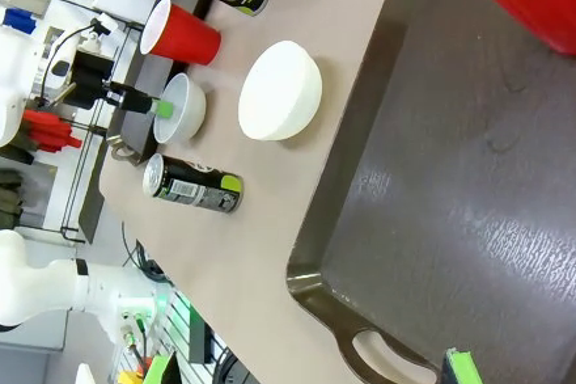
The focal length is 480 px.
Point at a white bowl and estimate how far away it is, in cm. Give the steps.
Location: (282, 87)
Edge pixels: (259, 139), (303, 49)
Size in the image = sqrt((303 - 259)**2 + (139 - 49)**2) = 100 px
Actual size ~ 10.4 cm
Depth = focal length * actual size / size in the image = 480 * 10.4 / 100 = 49.9 cm
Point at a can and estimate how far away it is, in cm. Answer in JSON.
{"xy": [181, 181], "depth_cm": 53.2}
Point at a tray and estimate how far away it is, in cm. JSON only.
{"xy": [477, 218], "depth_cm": 33.9}
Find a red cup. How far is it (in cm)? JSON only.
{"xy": [174, 34], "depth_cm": 66.9}
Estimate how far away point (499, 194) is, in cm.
32.8
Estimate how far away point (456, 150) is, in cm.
36.1
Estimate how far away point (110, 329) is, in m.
1.004
